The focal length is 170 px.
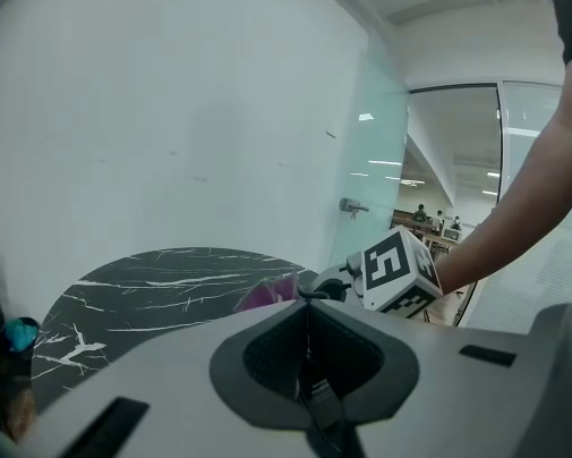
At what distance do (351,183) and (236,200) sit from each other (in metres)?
0.729

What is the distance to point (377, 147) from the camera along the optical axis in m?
1.066

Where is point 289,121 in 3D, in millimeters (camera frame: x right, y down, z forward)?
(7, -526, 753)

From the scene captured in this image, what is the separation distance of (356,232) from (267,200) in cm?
71.4

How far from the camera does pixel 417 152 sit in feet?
6.595

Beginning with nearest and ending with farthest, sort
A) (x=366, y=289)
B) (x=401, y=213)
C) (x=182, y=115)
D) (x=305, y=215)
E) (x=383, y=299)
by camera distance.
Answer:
(x=383, y=299) → (x=366, y=289) → (x=182, y=115) → (x=305, y=215) → (x=401, y=213)

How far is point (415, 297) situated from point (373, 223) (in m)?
1.271

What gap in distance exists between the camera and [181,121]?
0.554 metres

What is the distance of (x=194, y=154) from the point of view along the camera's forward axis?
621mm

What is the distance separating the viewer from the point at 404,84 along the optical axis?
105.5cm

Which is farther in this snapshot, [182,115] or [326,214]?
[326,214]

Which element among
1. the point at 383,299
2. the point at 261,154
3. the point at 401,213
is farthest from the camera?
the point at 401,213

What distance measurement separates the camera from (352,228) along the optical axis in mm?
1145

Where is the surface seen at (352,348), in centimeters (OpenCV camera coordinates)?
(3.0, 5.8, 6.9)

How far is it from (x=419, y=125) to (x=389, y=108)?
4.598ft

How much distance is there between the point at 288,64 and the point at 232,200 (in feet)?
2.422

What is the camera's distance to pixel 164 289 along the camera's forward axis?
0.403 meters

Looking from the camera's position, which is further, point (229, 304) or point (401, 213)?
point (401, 213)

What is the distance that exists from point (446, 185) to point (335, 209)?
3.895 metres

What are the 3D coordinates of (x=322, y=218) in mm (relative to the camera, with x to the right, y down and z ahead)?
(216, -64, 1003)

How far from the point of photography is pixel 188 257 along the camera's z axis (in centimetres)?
59.7

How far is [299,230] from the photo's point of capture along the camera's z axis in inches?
37.48

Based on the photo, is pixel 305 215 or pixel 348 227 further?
pixel 348 227
